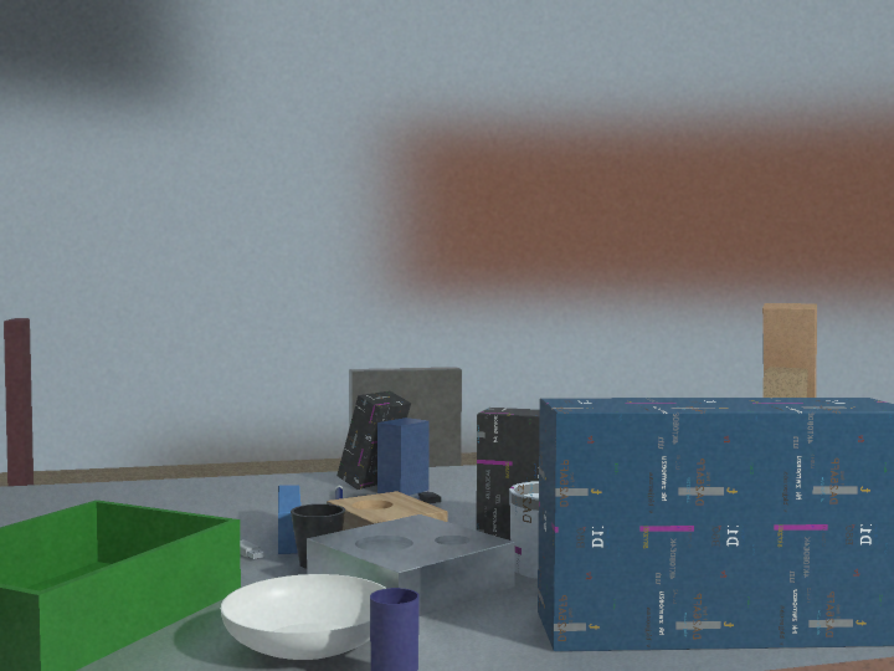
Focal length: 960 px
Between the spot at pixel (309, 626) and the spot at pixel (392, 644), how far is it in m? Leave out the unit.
0.125
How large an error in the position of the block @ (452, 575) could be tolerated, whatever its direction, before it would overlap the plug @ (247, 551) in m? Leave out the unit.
0.082
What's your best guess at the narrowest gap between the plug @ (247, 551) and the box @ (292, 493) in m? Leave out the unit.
0.015
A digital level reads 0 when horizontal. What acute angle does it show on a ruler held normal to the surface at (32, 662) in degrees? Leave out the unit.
0
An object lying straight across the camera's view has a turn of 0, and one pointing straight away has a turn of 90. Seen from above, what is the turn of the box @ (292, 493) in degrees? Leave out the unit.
80
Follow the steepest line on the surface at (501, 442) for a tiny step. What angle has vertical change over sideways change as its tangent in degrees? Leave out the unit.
90
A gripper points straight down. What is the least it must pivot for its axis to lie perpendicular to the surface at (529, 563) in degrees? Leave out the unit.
88
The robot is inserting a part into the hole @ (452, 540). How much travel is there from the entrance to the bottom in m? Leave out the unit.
0.004
